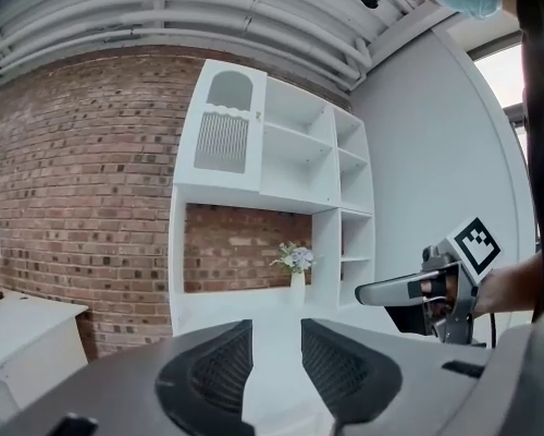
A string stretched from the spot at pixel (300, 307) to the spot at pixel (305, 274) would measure 27 cm.
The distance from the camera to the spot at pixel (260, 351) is 39 cm.
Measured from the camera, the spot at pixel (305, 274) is 99 cm away.
